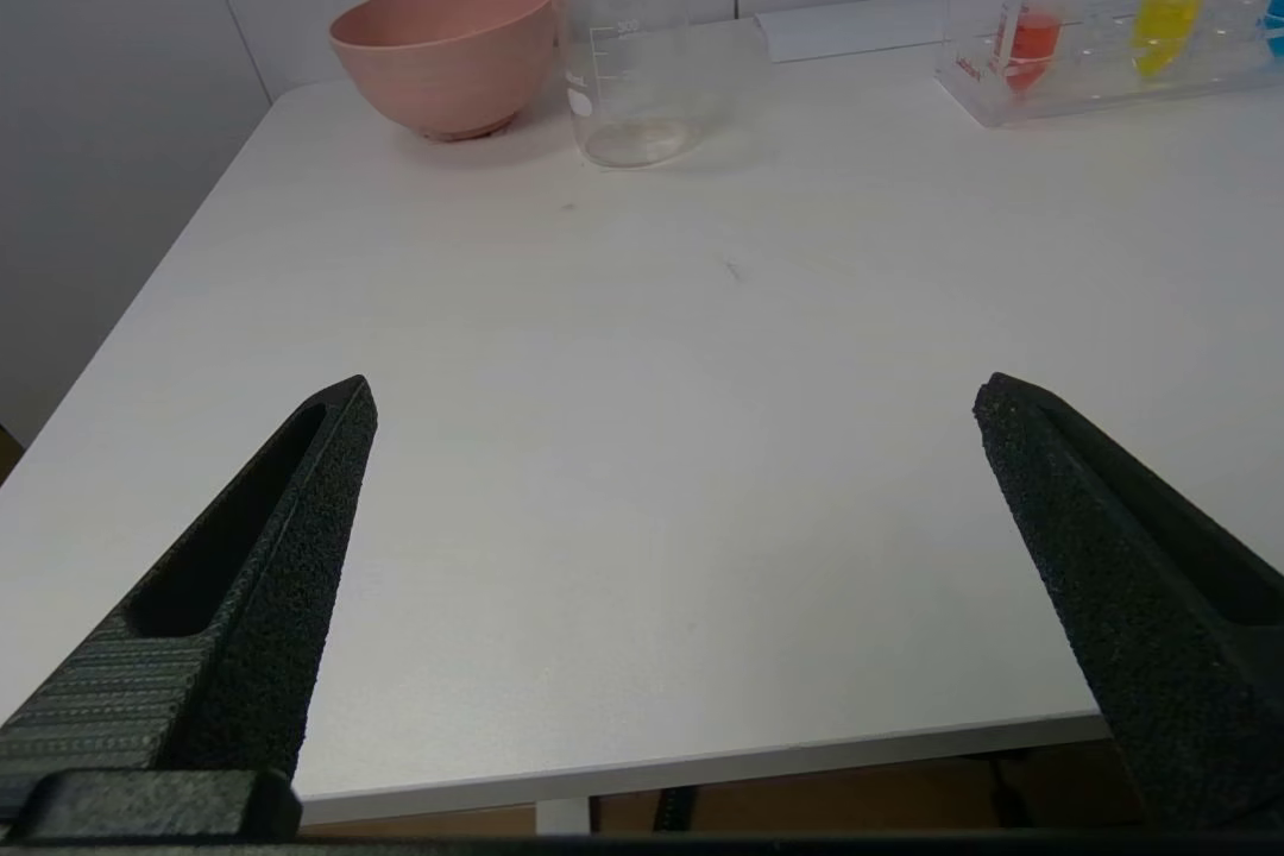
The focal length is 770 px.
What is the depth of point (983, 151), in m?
0.410
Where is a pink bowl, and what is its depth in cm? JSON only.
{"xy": [445, 57], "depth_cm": 44.3}
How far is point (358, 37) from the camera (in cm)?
50.2
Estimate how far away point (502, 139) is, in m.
0.496
